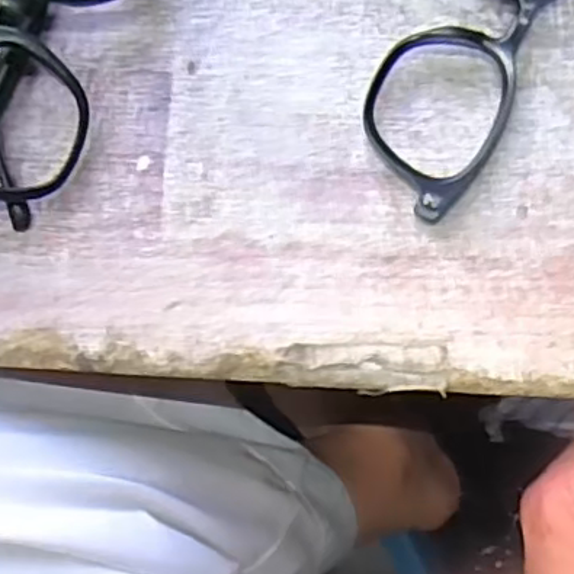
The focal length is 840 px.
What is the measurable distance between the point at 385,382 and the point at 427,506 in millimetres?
268

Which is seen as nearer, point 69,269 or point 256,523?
point 69,269

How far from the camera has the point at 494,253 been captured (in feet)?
0.924

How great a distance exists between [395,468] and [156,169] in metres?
0.281

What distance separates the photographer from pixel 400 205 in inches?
11.30

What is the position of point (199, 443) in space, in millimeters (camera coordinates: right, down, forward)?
(-38, 69, 366)

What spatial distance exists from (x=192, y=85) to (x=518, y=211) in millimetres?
123

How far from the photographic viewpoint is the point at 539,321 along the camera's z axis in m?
0.277

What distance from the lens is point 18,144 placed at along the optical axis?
302mm

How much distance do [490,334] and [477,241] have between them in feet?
0.105

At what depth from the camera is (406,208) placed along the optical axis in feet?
0.941

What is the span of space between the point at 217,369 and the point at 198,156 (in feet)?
0.248

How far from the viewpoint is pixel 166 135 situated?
29.9 cm

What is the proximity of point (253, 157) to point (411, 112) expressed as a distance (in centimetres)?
5.8

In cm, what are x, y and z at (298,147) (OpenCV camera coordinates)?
(0.4, -4.9, 29.3)

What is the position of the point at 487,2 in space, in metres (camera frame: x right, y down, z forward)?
(0.071, -0.100, 0.293)

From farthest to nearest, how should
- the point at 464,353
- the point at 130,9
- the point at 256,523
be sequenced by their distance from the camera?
the point at 256,523
the point at 130,9
the point at 464,353

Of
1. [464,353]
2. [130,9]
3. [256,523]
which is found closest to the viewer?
[464,353]

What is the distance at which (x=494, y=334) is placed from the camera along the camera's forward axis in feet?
0.913

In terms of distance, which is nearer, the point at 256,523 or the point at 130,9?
the point at 130,9

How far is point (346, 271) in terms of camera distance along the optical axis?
0.286m

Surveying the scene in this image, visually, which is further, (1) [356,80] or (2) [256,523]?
(2) [256,523]

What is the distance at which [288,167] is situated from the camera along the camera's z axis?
293mm
